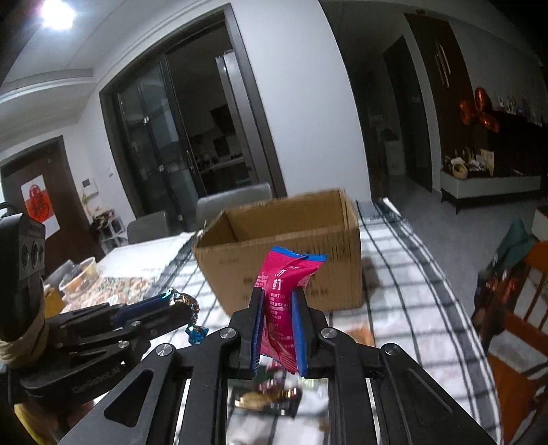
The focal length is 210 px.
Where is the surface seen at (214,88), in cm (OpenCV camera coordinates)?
(-109.4, -255.9, 289.4)

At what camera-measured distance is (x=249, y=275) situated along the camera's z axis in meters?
0.29

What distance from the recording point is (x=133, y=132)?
149.5 cm

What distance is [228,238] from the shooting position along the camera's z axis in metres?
0.41

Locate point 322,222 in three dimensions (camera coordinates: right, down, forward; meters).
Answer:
(0.084, -0.025, 0.385)

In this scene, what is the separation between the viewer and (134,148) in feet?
5.17

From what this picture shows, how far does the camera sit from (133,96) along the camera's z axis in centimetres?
130.8

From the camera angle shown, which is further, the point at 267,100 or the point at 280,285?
the point at 267,100

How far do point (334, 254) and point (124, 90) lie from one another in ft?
7.71

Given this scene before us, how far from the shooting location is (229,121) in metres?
3.24

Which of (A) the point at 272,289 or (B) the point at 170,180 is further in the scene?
(B) the point at 170,180

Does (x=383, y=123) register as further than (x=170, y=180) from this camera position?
Yes

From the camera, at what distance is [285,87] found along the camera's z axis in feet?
3.63

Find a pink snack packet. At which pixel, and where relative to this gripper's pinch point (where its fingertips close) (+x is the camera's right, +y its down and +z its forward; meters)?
[282, 308], offset (0.002, 0.005, -0.014)

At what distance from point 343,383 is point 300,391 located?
214mm

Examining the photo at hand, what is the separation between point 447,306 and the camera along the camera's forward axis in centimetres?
23.1

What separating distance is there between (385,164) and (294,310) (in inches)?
141.30

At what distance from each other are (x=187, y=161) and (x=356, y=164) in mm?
1324
